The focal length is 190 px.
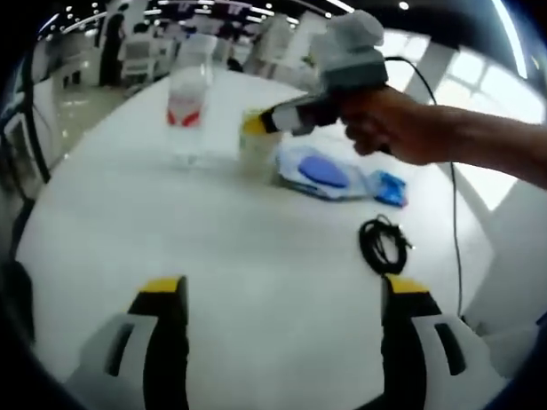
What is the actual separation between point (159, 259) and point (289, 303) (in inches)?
5.22

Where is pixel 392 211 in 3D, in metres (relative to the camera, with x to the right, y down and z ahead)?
(0.262, 0.016, 0.356)

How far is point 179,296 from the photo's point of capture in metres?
0.084

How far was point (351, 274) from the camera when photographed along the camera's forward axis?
21.2cm

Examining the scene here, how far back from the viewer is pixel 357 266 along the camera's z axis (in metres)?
0.224

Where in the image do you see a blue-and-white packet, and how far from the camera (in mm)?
(332,175), 330 mm

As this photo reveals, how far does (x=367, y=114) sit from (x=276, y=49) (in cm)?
265.5

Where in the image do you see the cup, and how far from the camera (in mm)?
(257,148), 244 mm

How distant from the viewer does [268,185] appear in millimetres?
272

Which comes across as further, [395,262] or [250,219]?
[395,262]

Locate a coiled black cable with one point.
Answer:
[381, 243]

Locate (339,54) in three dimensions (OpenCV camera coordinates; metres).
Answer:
(0.055, -0.129, 0.116)

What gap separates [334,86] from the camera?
0.436 feet

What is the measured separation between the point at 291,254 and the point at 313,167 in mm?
175

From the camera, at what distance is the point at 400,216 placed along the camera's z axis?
35.4 cm

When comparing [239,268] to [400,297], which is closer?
[400,297]

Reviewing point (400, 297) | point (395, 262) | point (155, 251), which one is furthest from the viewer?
point (395, 262)

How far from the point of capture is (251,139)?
0.774 ft

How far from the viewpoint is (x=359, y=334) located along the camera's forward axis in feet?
0.517

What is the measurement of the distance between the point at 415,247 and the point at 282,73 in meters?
2.996
